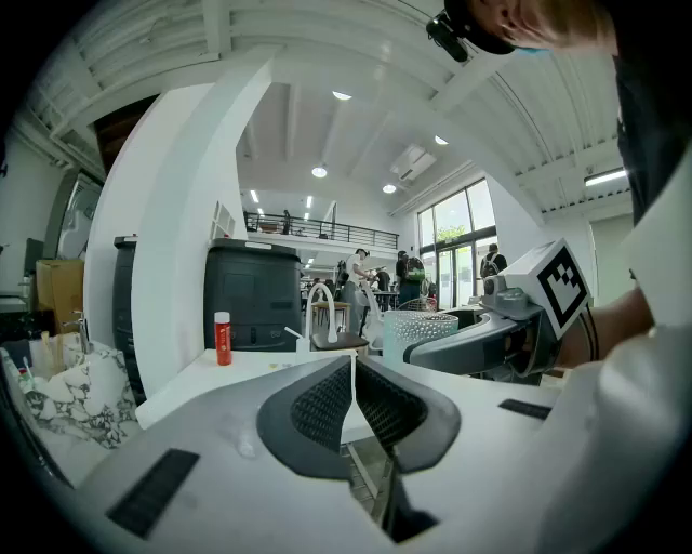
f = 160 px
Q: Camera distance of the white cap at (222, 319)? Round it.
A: Close to 21 inches.
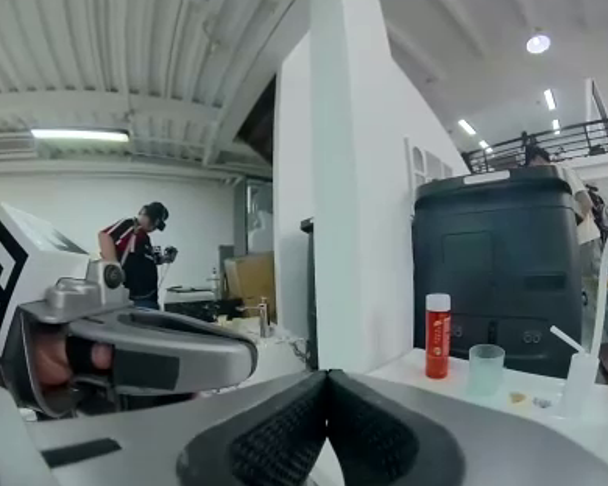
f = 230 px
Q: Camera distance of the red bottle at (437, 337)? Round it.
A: Close to 19 inches.
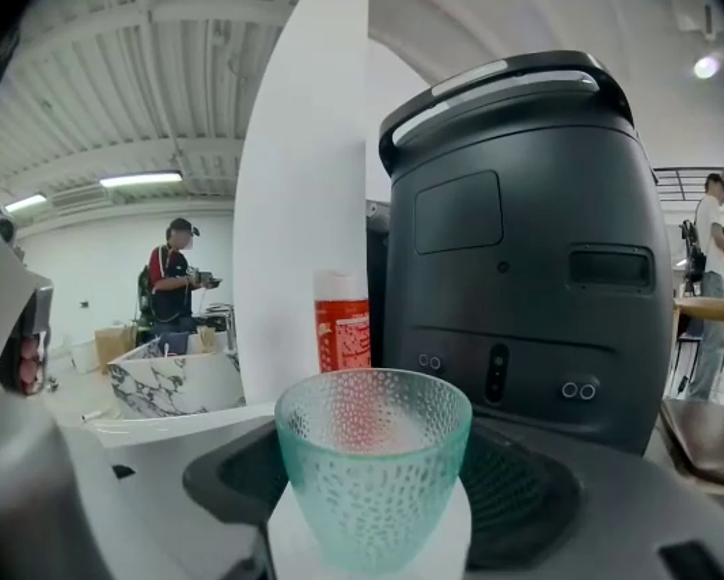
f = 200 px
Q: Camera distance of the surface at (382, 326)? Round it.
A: Close to 17 inches.
